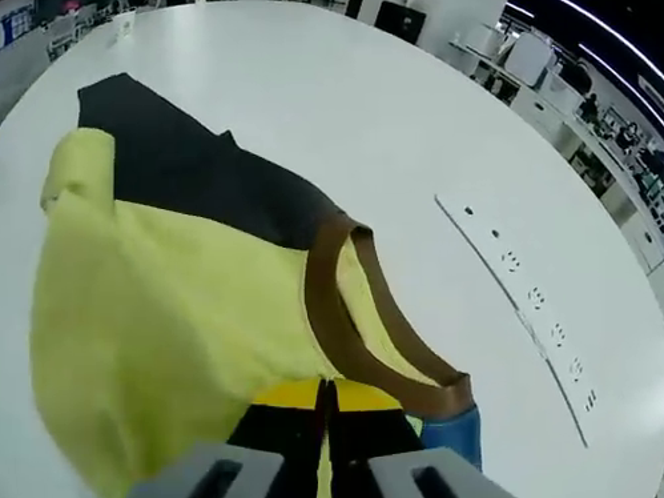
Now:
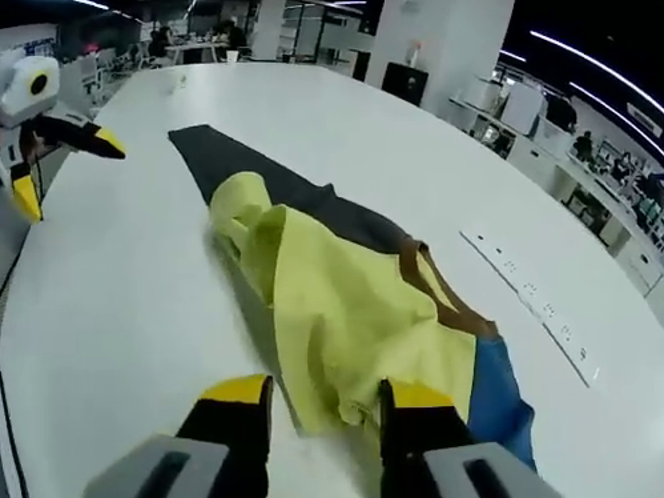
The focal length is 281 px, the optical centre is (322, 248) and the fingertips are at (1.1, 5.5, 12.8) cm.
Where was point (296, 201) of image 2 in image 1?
[161, 164]
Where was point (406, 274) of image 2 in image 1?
[311, 295]
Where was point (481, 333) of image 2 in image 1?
[438, 409]
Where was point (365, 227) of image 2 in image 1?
[265, 198]
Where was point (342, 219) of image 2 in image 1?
[232, 187]
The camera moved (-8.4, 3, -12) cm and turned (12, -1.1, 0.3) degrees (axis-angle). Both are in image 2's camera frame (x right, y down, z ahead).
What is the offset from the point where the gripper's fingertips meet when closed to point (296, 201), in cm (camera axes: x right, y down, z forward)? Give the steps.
In image 1: (161, 164)
Lens distortion: too large to triangulate
Depth by eye: about 32.7 cm
Right of the camera = (x - centre x) * depth / focal length = (296 - 322) * 32.7 / 281 = -3.0 cm
Down from the camera = (y - centre y) * depth / focal length = (201 - 248) * 32.7 / 281 = -5.5 cm
From the fingertips = (right, down, depth) - fingertips = (-3.0, -5.5, 32.7) - (1.1, 5.5, 12.8) = (-4.1, -11.0, 19.9) cm
Would closing now pinch that exact spot? no
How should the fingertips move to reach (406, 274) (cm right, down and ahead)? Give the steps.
In image 1: (311, 295)
Lens distortion: small
Corrected for the turn = (311, 295) rotated by (-12, 1.1, -0.3) degrees = (316, 359)
Disparity in x = 316 - 406 = -90 px
Pixels from centre = 316 - 322 = -6 px
Depth = (focal length * move right - pixels from centre * move ahead) / disparity = (281 * (-8.4) - (-6) * (-12)) / (-90) = (-2360.4 - 72) / (-90) = -2432.4 / (-90) = 27.0 cm
Right of the camera: about 8.4 cm
Down from the camera: about 2.6 cm
From the fingertips = (right, down, depth) - fingertips = (8.4, 2.6, 27.0) - (1.1, 5.5, 12.8) = (7.3, -2.9, 14.2) cm
Would closing now pinch that exact spot? no
